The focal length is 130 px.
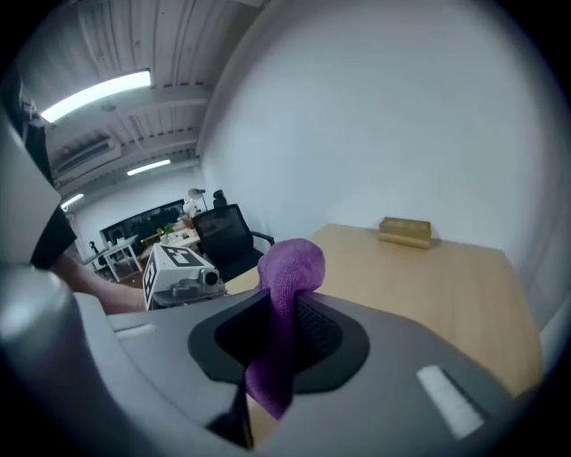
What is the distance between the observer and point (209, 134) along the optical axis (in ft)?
6.873

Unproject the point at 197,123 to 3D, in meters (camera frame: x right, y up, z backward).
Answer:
(-2.052, 2.371, -2.407)

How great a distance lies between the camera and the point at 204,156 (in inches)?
108.04

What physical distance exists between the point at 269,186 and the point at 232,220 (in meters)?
0.501

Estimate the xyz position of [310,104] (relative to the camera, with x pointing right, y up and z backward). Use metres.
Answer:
(0.159, 0.727, -0.655)

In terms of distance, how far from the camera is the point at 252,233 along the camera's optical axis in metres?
1.338

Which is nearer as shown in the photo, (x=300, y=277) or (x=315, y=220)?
(x=300, y=277)

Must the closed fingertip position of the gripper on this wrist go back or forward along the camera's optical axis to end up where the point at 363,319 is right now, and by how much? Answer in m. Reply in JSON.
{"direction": "back", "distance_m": 0.048}

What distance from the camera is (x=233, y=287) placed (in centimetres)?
47.3

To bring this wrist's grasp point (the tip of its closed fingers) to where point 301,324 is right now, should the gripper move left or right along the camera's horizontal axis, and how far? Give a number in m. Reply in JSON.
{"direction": "right", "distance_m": 0.019}

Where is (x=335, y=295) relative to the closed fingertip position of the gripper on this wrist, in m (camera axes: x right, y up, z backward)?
(0.155, -0.158, -0.250)

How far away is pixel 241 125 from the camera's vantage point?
1259 mm

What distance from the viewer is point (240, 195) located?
6.162ft

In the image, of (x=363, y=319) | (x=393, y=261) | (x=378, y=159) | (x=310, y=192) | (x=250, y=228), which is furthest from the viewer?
(x=250, y=228)

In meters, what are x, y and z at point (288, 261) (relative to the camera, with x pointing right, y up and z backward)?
(0.003, -0.030, -0.107)

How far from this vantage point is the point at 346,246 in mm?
586

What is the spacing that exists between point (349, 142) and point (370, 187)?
263mm

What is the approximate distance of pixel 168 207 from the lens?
3354mm

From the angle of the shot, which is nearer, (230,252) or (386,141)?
(386,141)

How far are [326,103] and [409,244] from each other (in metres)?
0.825

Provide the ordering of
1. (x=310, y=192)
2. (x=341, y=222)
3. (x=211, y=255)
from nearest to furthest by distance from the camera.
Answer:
(x=341, y=222) < (x=310, y=192) < (x=211, y=255)

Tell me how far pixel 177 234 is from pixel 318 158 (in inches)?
65.80

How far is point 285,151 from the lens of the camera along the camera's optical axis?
96.0 centimetres

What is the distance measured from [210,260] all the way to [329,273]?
2.979 ft

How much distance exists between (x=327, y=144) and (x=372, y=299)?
77.9 cm

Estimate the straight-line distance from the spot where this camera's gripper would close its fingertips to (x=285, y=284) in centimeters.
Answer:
1.4

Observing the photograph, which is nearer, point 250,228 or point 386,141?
point 386,141
